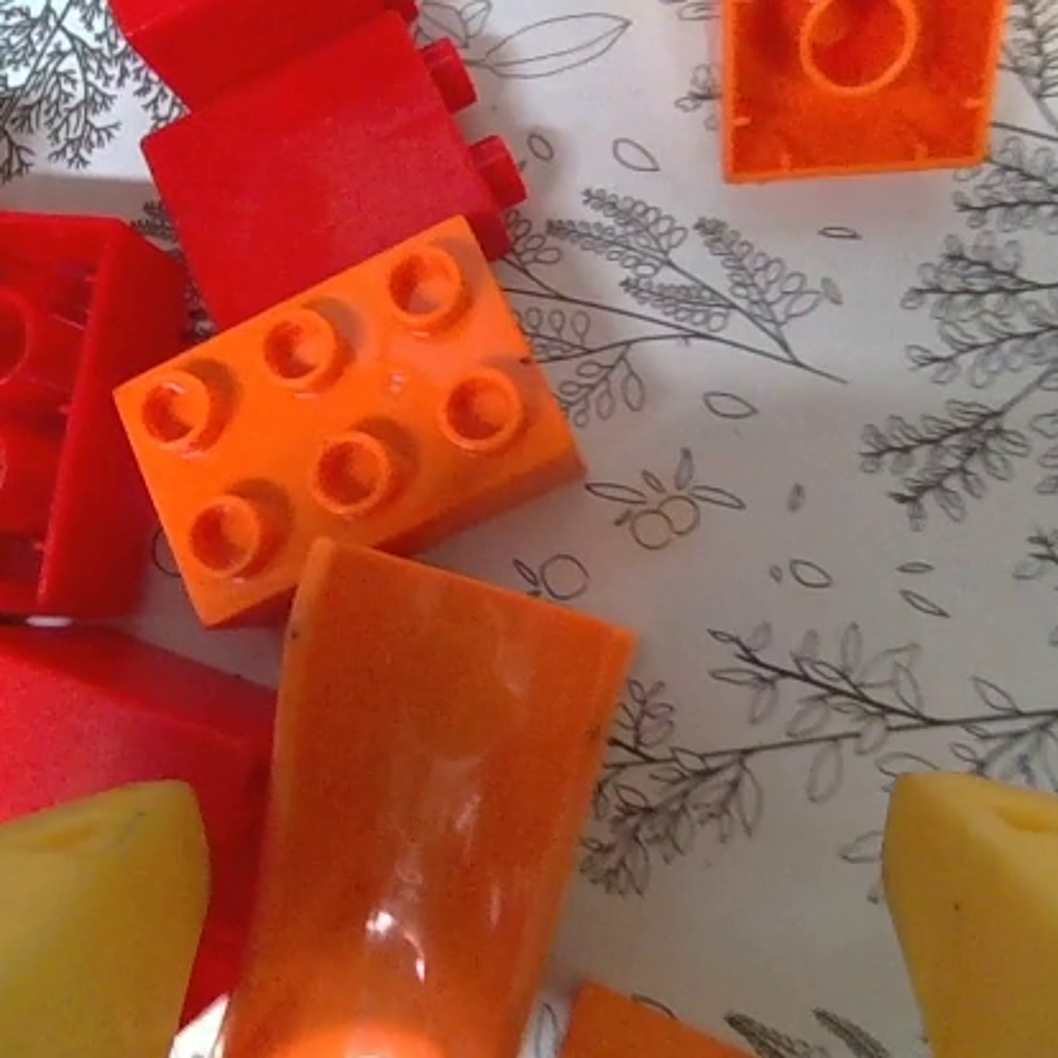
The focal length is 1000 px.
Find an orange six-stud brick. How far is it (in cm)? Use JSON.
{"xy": [348, 420], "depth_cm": 11.4}
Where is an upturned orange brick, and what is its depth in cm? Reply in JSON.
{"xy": [859, 16], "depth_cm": 11.6}
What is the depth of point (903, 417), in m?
0.126
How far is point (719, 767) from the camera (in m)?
0.122
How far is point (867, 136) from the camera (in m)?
0.121
